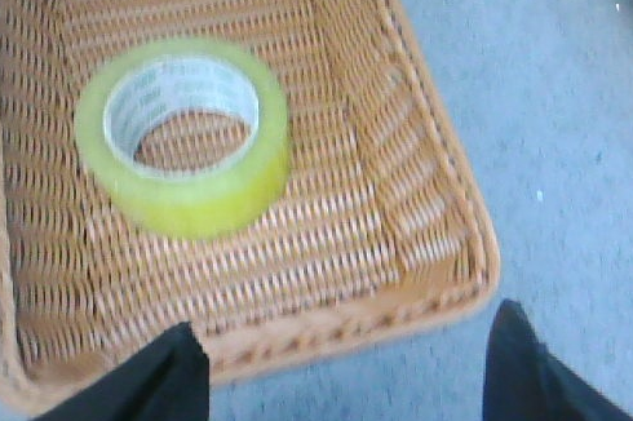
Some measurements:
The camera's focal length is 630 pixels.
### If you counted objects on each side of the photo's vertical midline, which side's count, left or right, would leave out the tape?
right

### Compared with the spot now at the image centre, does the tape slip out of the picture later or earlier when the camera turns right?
earlier

